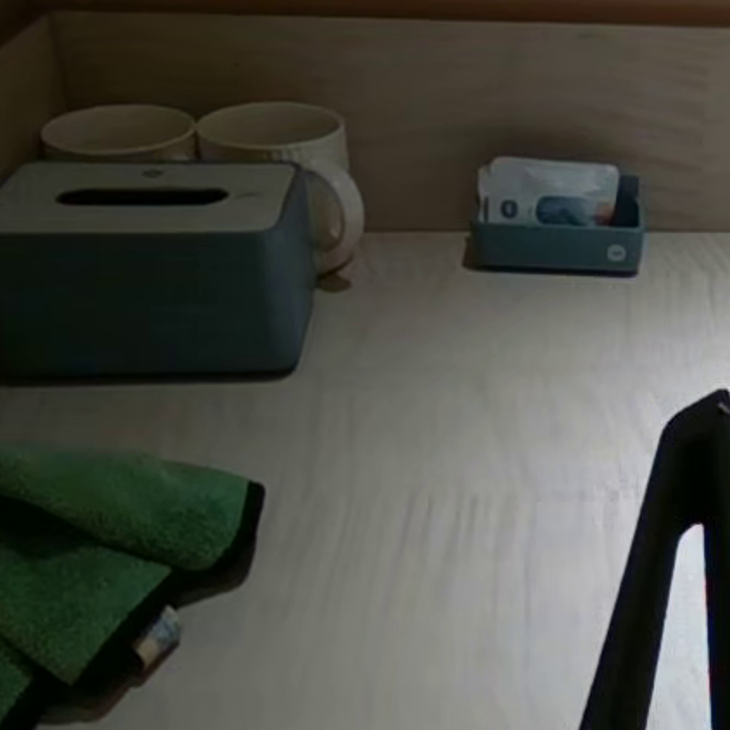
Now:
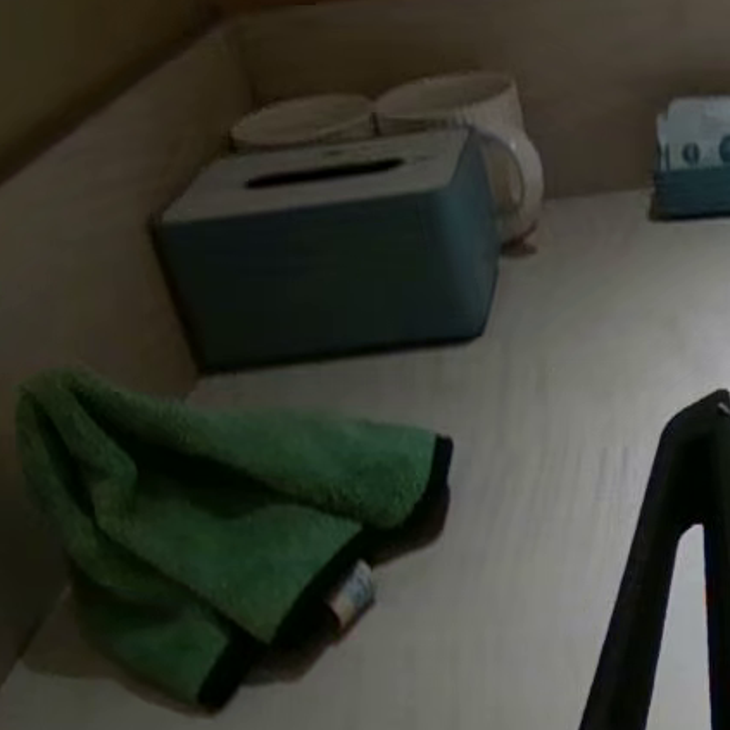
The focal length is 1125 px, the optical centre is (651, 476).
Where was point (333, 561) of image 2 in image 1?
[142, 606]
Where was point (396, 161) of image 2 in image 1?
[219, 192]
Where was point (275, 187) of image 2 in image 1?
[90, 205]
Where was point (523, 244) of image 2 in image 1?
[338, 277]
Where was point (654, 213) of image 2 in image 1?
[469, 261]
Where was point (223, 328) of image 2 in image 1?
[24, 341]
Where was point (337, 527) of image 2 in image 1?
[147, 571]
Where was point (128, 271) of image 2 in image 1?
out of view
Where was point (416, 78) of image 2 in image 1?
[242, 100]
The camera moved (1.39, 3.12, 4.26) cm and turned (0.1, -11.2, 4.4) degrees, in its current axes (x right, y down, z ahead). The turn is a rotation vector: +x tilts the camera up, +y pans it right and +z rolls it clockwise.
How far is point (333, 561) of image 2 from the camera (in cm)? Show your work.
Match in image 1: (142, 606)
Lens distortion: small
Corrected for the turn = (142, 606) rotated by (-0.1, 11.2, -4.4) degrees = (399, 628)
Disparity in y = 628 - 561 = 67 px
Pixels from centre = 628 - 476 = 152 px
Depth = (focal length * move down - pixels from centre * move ahead) / disparity = (1125 * 3.12 - 152 * 4.26) / 67 = (3510 - 647.52) / 67 = 2862.48 / 67 = 42.7 cm
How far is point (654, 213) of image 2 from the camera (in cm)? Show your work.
Match in image 1: (469, 261)
Lens distortion: small
Corrected for the turn = (469, 261) rotated by (-0.1, 11.2, -4.4) degrees = (675, 272)
Disparity in y = 272 - 213 = 59 px
Pixels from centre = 272 - 476 = -204 px
Depth = (focal length * move down - pixels from centre * move ahead) / disparity = (1125 * 3.12 - (-204) * 4.26) / 59 = (3510 - (-869.04)) / 59 = 4379.04 / 59 = 74.2 cm
